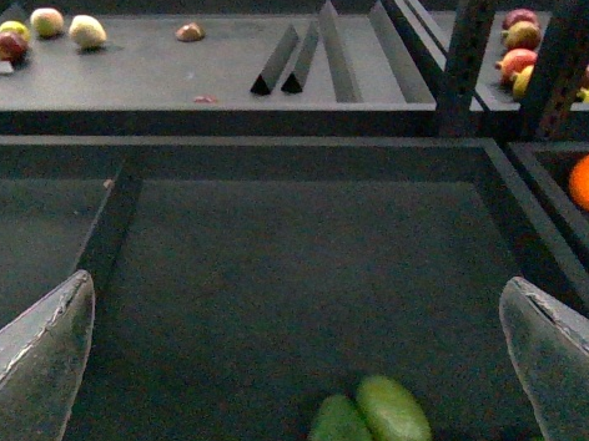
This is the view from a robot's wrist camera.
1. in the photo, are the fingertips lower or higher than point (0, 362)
The fingertips are higher in the photo.
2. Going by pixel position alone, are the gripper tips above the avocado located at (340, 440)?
Yes.
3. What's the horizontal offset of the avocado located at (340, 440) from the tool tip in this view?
I'd say 6.7cm right.
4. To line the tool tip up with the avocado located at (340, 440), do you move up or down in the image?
Move down in the image.
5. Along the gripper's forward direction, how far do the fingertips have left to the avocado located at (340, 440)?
Approx. 19.2cm.
